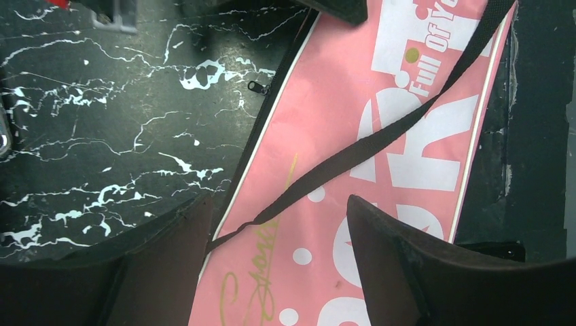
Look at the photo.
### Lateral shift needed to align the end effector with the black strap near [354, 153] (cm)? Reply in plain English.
The left/right displacement of the black strap near [354, 153] relative to the tool tip is 6.1 cm to the right.

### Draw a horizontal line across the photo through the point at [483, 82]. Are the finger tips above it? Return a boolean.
False.

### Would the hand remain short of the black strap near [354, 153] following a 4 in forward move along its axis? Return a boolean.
False

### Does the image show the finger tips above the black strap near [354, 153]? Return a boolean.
False.

